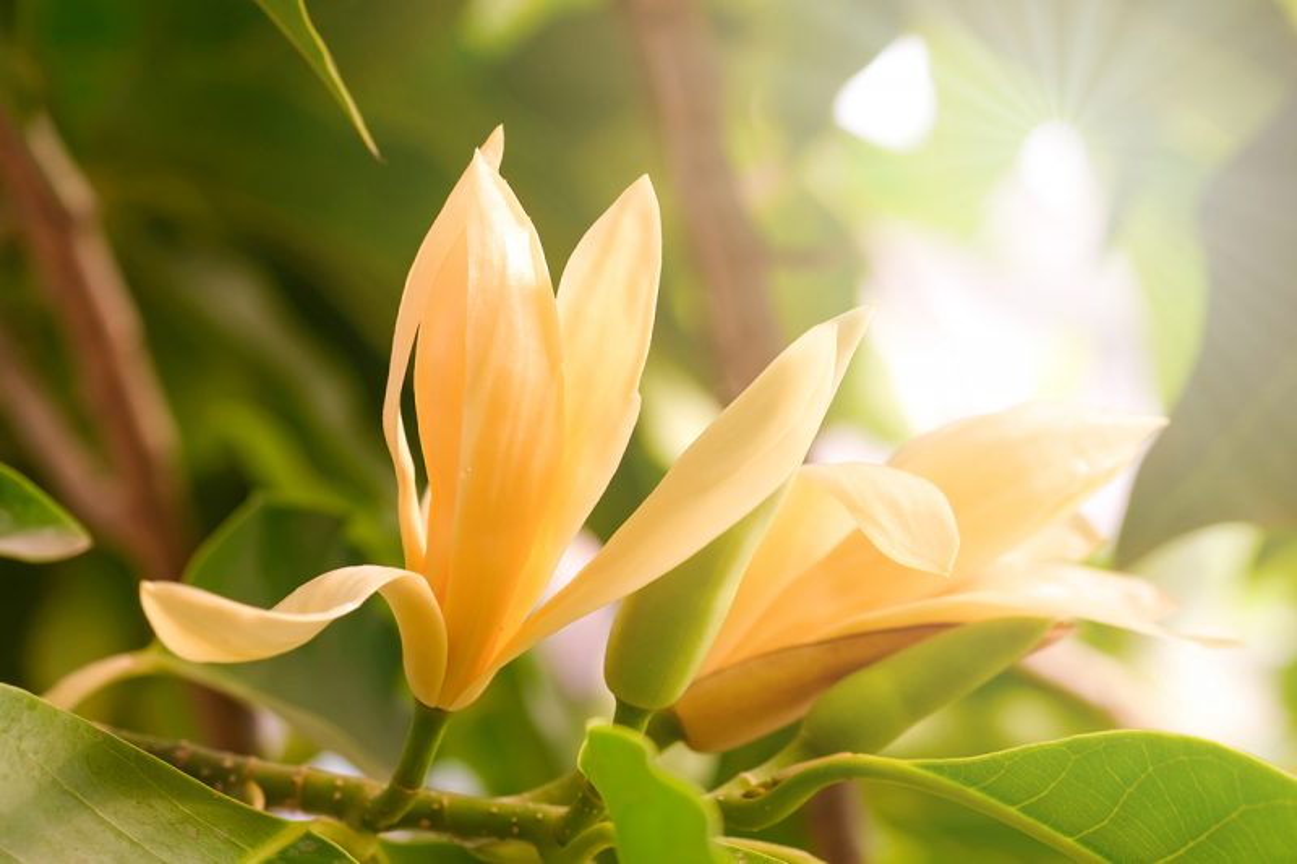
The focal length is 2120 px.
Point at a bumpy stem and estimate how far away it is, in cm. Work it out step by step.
Pixel: (352, 796)
Edge pixels: (115, 731), (550, 832)
Span in pixels = sqrt((550 - 115)**2 + (832 - 731)**2) = 447 px
Actual span ~ 3.6 cm
Distance from the camera = focal length * actual span / span in pixels = 2120 * 3.6 / 447 = 17.1 cm
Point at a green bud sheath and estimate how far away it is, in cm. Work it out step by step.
Pixel: (913, 686)
Edge pixels: (793, 748), (1049, 621)
Span in pixels = sqrt((1049 - 793)**2 + (748 - 621)**2) = 286 px
Actual span ~ 2.3 cm
Distance from the camera = focal length * actual span / span in pixels = 2120 * 2.3 / 286 = 17.0 cm
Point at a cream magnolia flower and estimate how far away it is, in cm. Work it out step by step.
Pixel: (526, 446)
Edge pixels: (195, 660), (861, 315)
Span in pixels = sqrt((861 - 195)**2 + (660 - 315)**2) = 750 px
Actual span ~ 5.6 cm
Distance from the camera = focal length * actual span / span in pixels = 2120 * 5.6 / 750 = 15.8 cm
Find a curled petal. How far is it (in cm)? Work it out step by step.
Pixel: (715, 475)
Edge pixels: (501, 657), (864, 323)
Span in pixels = sqrt((864 - 501)**2 + (657 - 323)**2) = 493 px
Actual span ~ 3.6 cm
Distance from the camera = focal length * actual span / span in pixels = 2120 * 3.6 / 493 = 15.5 cm
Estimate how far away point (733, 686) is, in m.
0.175
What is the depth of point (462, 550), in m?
0.160
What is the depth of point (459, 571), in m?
0.161
